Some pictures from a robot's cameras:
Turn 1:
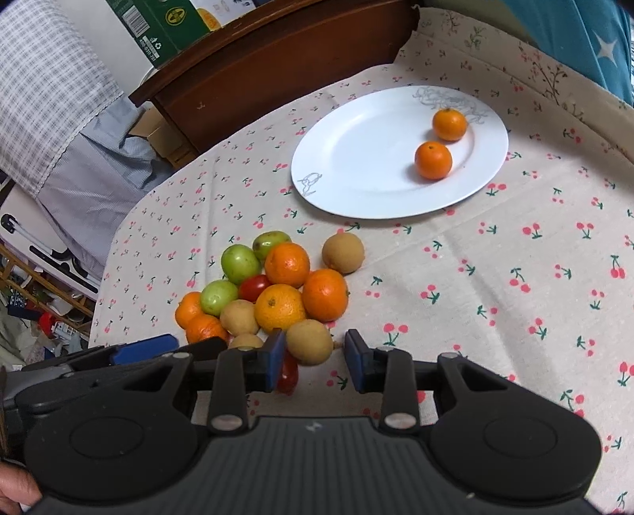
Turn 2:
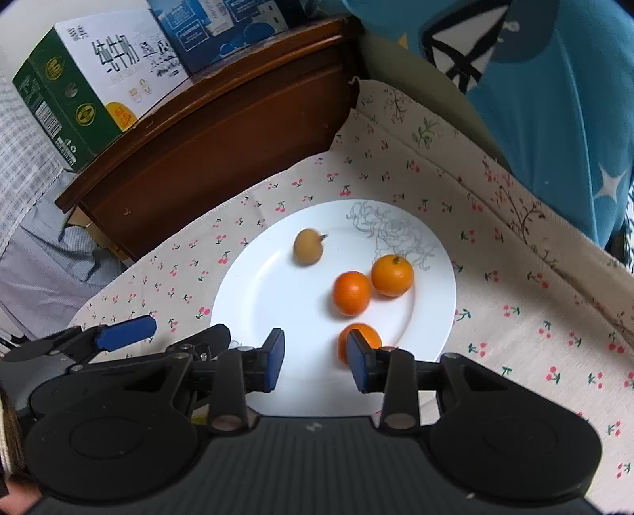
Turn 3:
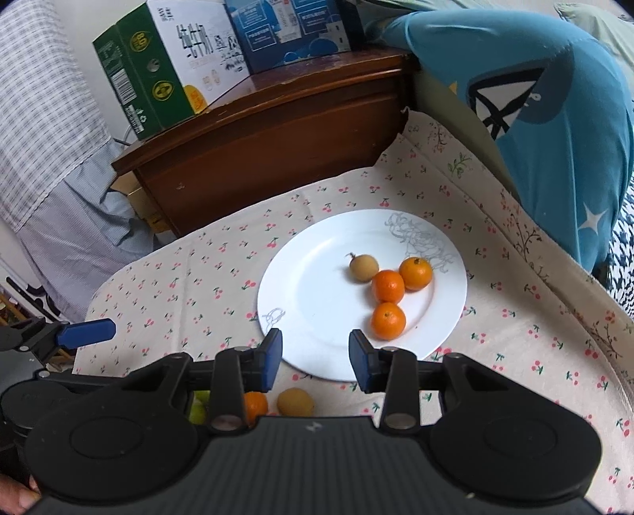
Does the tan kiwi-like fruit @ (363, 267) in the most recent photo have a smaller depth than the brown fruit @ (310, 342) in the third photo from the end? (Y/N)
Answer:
N
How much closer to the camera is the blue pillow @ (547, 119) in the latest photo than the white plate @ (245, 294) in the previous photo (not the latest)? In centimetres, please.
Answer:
13.6 centimetres
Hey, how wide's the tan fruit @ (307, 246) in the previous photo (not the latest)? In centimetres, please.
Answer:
approx. 2.6 centimetres
